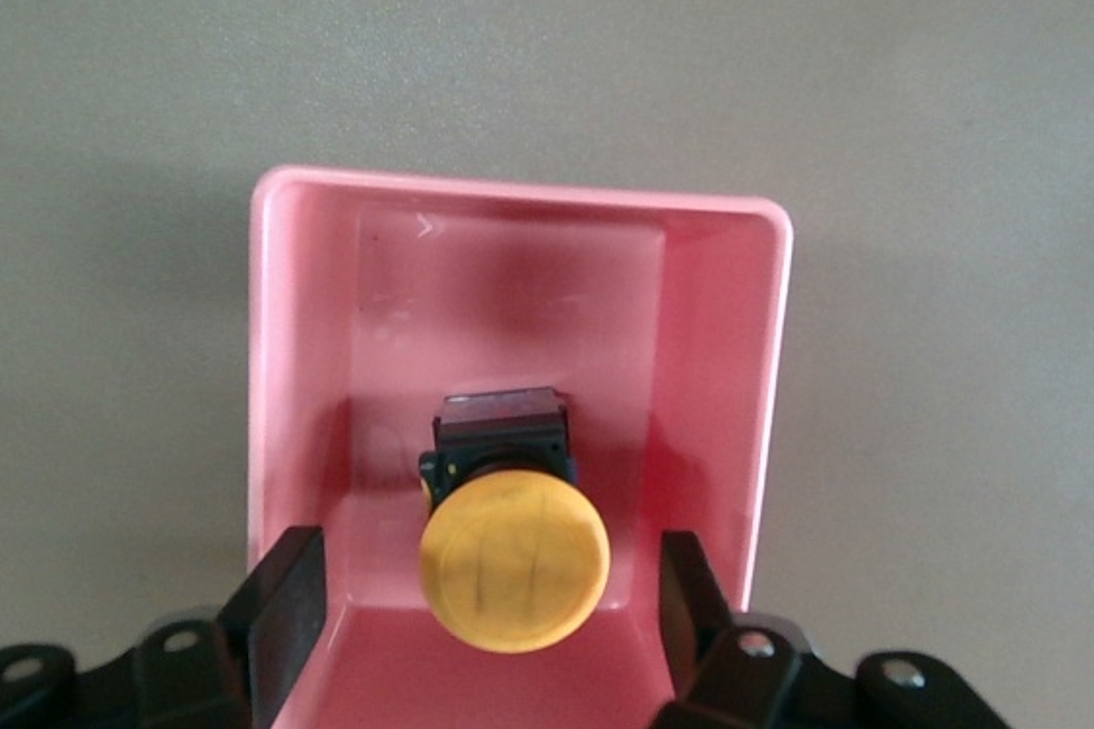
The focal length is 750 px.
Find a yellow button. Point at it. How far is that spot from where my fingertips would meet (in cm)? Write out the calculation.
Where the fingertips would meet: pixel (498, 563), depth: about 16.4 cm
Yellow button: pixel (514, 563), depth: about 14.9 cm
Forward = object depth - fingertip depth = 14.9 - 16.4 = -1.5 cm
Right of the fingertips: about 0.4 cm
Down from the fingertips: about -0.5 cm
Total distance = sqrt(forward^2 + right^2 + down^2) = sqrt((-1.5)^2 + 0.4^2 + (-0.5)^2) = 1.6 cm
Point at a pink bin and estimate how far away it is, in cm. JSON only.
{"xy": [402, 291], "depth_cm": 21.7}
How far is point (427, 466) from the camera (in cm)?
18.5
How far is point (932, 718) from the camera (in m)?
0.094
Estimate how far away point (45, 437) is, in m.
0.215
